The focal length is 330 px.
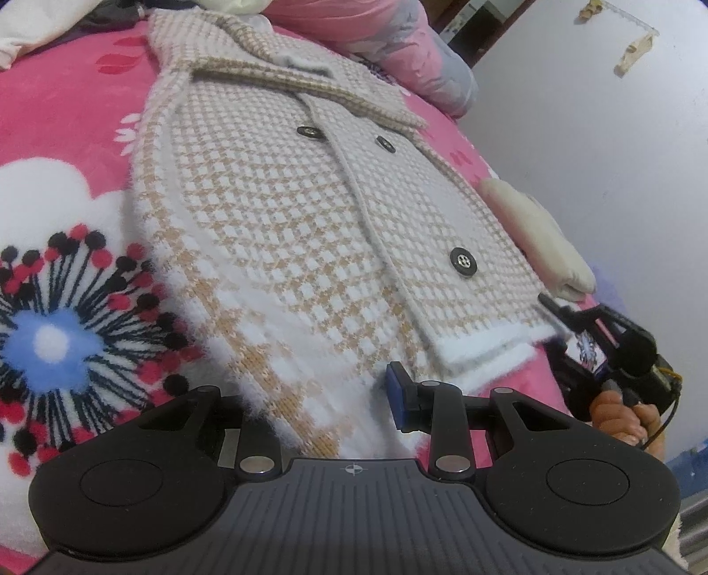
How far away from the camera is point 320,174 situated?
235mm

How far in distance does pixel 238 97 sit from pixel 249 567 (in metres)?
0.347

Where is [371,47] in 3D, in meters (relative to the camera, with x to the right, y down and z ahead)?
(0.042, -0.645, 0.703)

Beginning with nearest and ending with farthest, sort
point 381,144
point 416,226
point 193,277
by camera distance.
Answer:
point 193,277, point 416,226, point 381,144

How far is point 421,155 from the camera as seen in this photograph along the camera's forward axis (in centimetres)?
46.7

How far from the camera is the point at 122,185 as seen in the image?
145mm

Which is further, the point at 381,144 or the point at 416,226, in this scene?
the point at 381,144

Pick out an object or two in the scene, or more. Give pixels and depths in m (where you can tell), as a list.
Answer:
- pink bed blanket (67, 133)
- checked coat (310, 230): 0.195 m

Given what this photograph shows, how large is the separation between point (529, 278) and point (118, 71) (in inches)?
20.37

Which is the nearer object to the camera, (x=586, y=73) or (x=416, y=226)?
(x=416, y=226)

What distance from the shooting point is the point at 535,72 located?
52.15 inches

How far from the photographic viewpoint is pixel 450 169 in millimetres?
467

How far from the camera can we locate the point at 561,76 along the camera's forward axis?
1200mm

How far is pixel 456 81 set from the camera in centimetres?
88.6

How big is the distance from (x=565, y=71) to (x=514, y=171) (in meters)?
0.674

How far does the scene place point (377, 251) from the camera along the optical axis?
0.693ft

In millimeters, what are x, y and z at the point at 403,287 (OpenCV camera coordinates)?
(28, -3, 194)

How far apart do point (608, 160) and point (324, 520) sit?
5.323 ft
